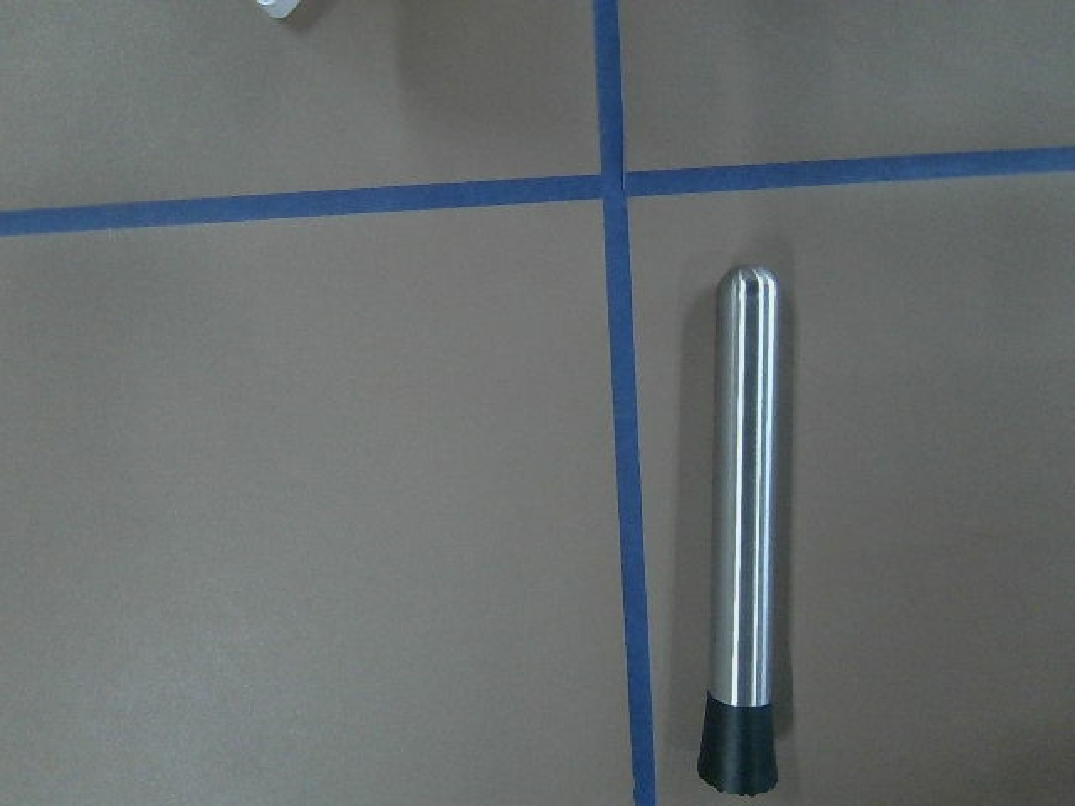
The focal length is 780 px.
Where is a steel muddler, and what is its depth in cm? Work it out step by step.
Location: (744, 536)
Opposite edges: (714, 531), (776, 531)
Apparent span = 776 - 714 = 62 px
True span ≈ 2.5 cm
Distance from the camera = focal length × true span / apparent span = 780 × 2.5 / 62 = 31.5 cm
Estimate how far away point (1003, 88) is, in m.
0.31
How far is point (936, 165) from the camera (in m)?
0.31
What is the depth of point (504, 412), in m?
0.32
